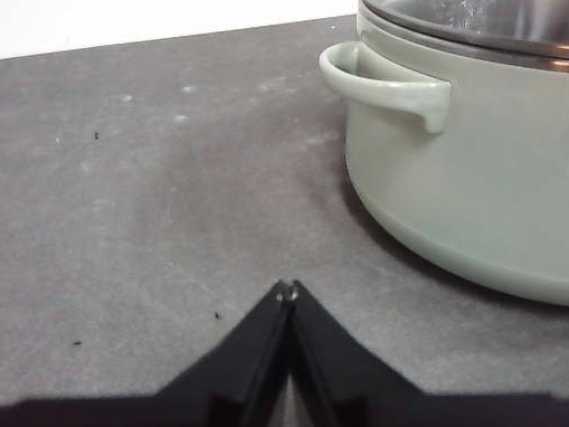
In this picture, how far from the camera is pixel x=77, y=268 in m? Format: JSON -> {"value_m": 0.314}
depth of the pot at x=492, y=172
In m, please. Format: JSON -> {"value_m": 0.221}
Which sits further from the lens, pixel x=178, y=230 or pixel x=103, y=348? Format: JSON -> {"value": "pixel x=178, y=230"}
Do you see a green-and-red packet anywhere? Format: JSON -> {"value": false}
